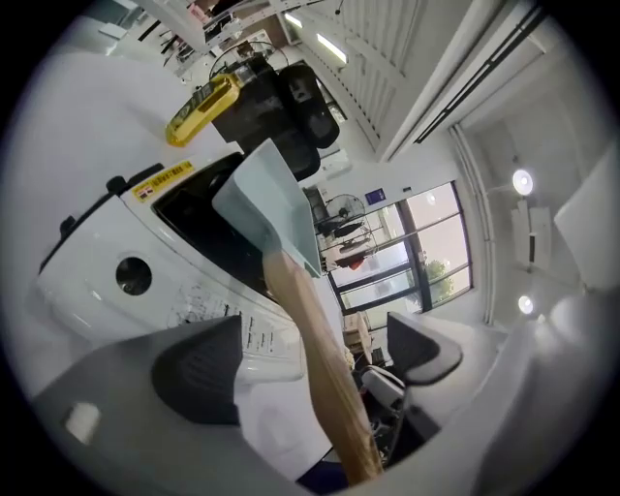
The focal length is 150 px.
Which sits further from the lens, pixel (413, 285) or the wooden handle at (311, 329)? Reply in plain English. Pixel (413, 285), I'd say.
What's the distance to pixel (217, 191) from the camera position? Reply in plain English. It's roughly 0.15 m from the lens.
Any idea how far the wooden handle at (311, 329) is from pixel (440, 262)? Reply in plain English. About 5.08 m.
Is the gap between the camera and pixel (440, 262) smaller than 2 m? Nope.
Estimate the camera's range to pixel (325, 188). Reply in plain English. Roughly 3.33 m from the viewpoint.
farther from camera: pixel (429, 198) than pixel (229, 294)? Yep.
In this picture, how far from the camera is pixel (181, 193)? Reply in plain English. 0.10 m.
